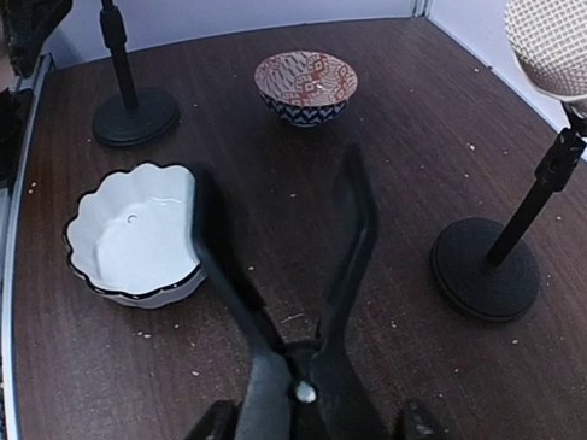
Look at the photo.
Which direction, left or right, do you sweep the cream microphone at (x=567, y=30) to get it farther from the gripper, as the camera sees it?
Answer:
right
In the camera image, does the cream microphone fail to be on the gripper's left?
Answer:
yes
